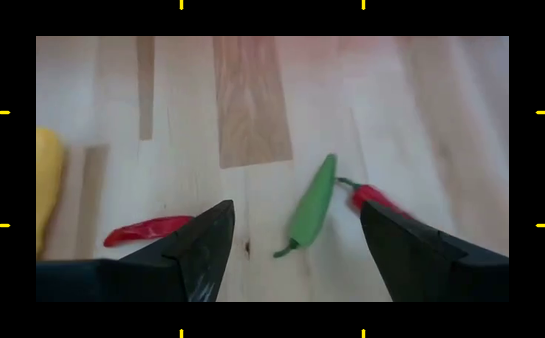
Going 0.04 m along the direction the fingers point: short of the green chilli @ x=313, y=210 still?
no
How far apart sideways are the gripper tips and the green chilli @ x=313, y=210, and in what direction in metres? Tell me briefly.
About 0.010 m to the right.
